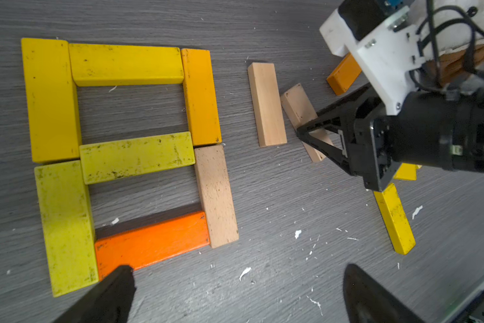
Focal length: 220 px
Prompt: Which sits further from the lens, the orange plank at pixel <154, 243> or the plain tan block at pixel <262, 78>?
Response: The plain tan block.

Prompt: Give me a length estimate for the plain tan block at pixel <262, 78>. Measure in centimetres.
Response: 8.9 cm.

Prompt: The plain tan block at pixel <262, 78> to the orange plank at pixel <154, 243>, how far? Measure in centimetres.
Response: 19.2 cm.

